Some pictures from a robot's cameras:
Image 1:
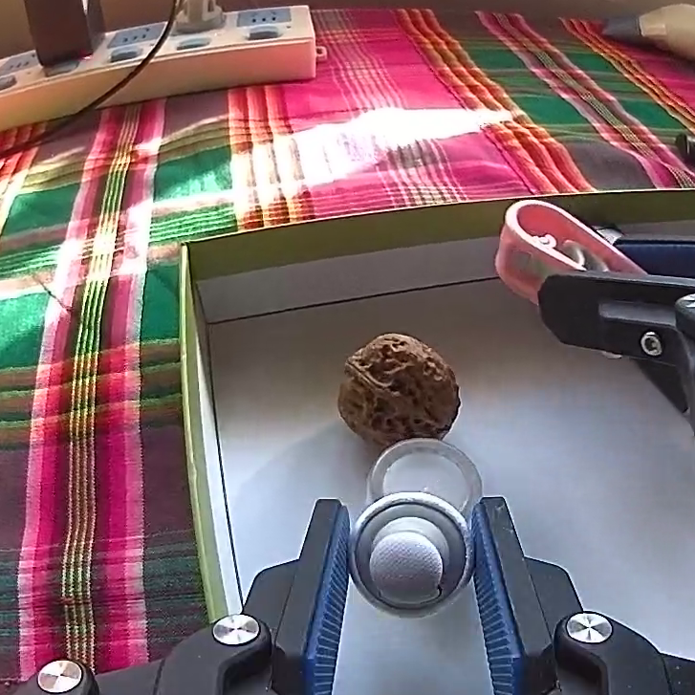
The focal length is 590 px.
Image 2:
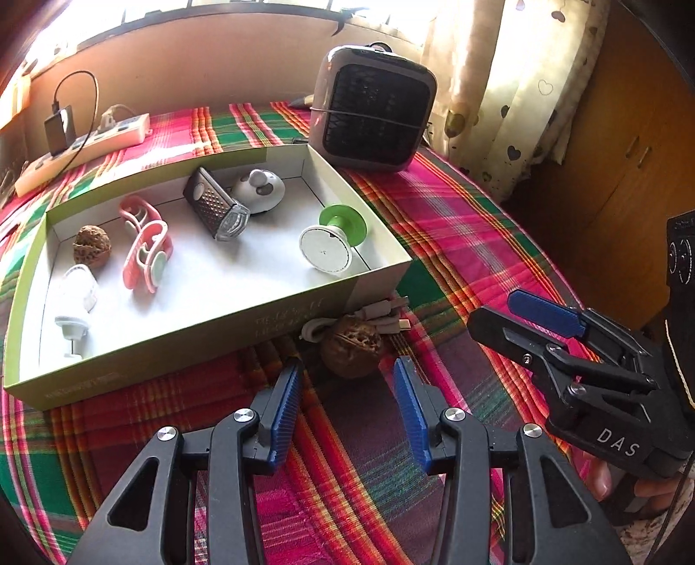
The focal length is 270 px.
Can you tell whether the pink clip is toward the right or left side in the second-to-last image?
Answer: Right.
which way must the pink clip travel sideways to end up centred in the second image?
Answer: Right.
